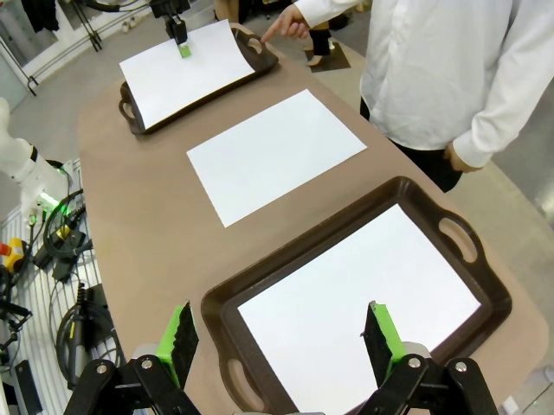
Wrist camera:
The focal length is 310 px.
real distance the point at (188, 195) to the point at (312, 216) (centimetres): 23.5
the point at (40, 78) depth value (centimetres): 303.3
the point at (415, 215) camera distance (centimetres): 46.5
less depth (the point at (526, 267) vs the point at (319, 199)): point at (319, 199)
farther from camera (the point at (114, 40) vs the point at (188, 195)): point at (114, 40)
depth reading for the point at (312, 216) (centimetres): 50.3
